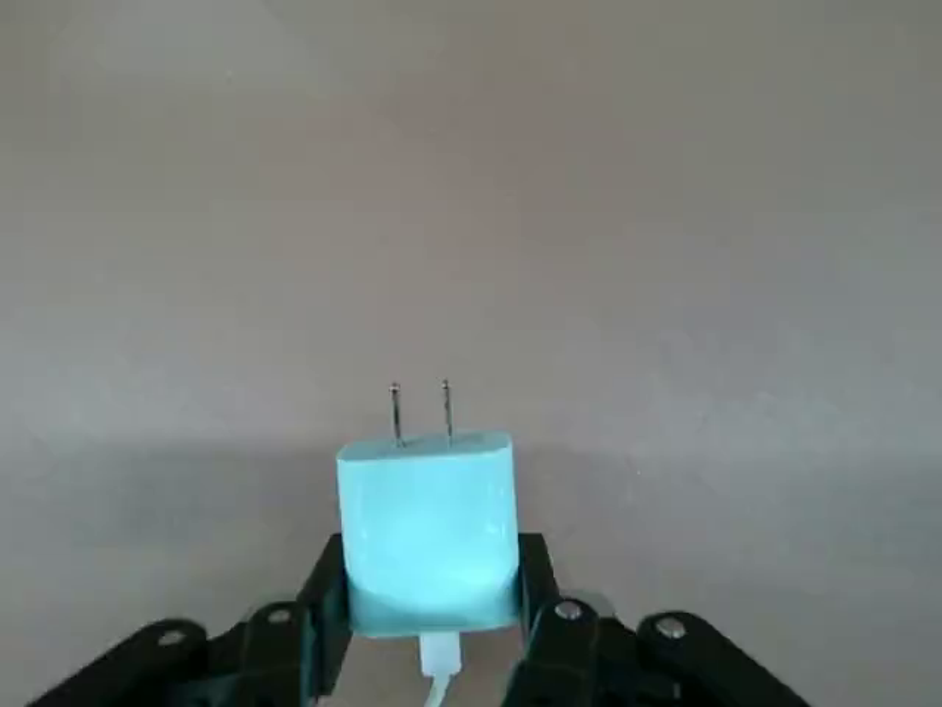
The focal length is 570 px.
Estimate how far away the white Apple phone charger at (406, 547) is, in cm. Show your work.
True size ≈ 4.0 cm
Opposite edges: (343, 553), (517, 537)
Size in the image = √((517 − 343)² + (553 − 537)²) = 175 px
Depth = focal length × true size / size in the image = 570 × 4.0 / 175 = 13.0 cm
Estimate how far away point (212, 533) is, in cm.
19.5
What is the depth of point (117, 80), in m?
0.231
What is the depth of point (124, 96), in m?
0.229
